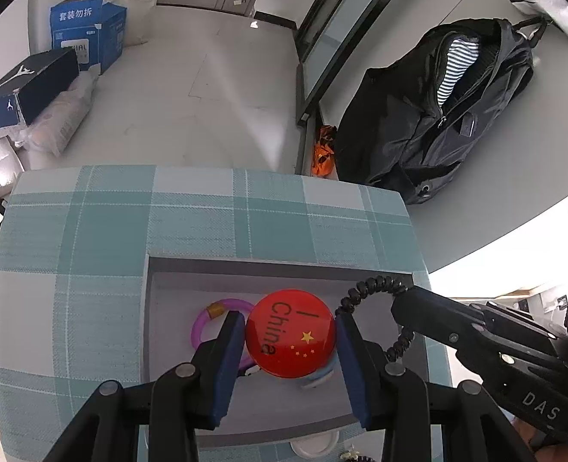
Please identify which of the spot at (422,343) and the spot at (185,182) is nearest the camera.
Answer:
The spot at (422,343).
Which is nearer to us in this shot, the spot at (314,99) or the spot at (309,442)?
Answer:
The spot at (309,442), it seems.
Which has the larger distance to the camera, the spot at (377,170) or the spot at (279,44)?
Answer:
The spot at (279,44) is further.
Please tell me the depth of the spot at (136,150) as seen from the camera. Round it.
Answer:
Roughly 70 centimetres from the viewpoint.
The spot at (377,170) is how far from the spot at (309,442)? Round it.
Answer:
It's about 41 centimetres.
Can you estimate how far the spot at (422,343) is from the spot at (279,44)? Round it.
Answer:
They're about 186 centimetres apart.
